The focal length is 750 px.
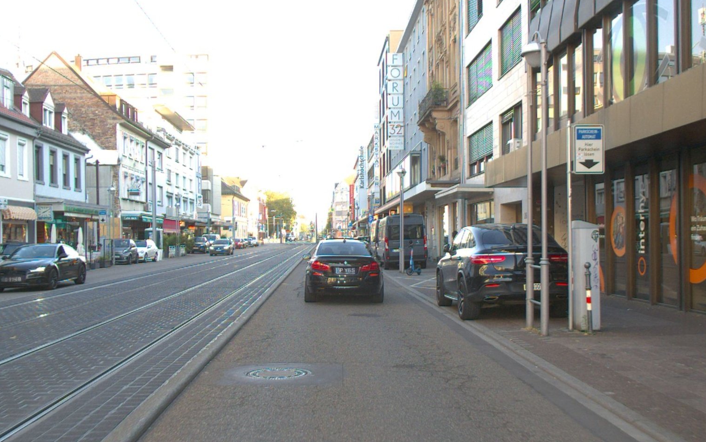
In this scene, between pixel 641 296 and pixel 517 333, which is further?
pixel 641 296

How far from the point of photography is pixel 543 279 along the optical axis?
13845mm

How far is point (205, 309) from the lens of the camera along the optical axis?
15.6 meters

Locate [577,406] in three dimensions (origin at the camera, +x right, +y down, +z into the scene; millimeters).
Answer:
(2104, 1658, 7056)

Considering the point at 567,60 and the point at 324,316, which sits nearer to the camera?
the point at 324,316

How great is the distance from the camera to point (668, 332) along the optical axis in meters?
11.9

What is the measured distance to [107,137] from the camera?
60.2m

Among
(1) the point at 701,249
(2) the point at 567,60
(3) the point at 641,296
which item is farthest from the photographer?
(2) the point at 567,60

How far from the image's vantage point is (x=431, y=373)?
886 centimetres

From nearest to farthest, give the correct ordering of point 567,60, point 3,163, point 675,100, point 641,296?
point 675,100, point 641,296, point 567,60, point 3,163

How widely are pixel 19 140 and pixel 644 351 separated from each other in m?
37.7

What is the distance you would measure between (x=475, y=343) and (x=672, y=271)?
22.3ft

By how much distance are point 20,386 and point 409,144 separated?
5246 cm

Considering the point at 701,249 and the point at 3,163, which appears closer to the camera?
the point at 701,249

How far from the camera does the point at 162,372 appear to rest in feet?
27.1

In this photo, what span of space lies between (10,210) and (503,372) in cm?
3509

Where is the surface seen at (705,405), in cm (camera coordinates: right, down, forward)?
(326, 162, 696)

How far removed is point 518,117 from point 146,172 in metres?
47.9

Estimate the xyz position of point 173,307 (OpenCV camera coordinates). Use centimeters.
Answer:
(-384, 175, 1599)

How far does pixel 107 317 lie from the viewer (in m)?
14.2

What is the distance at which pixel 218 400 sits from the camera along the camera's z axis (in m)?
7.18

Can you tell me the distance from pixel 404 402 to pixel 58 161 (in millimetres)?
43663

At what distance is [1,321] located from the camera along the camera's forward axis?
13.7 metres
